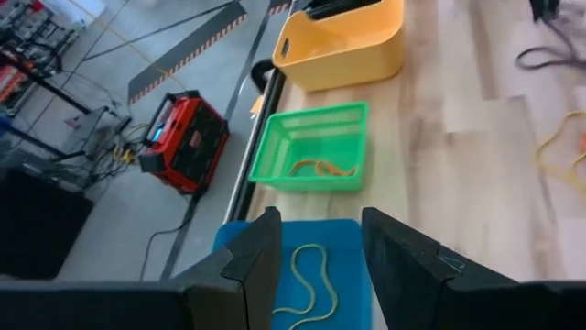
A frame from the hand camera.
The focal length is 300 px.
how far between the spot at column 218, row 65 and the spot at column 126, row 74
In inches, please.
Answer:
~58.3in.
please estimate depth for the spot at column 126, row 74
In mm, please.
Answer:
~3277mm.
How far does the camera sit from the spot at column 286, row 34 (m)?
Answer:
~0.520m.
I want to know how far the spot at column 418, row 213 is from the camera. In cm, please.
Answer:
~33.5cm.
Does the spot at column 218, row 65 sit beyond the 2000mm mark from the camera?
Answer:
Yes.
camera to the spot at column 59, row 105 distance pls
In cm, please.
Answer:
~345.5cm.
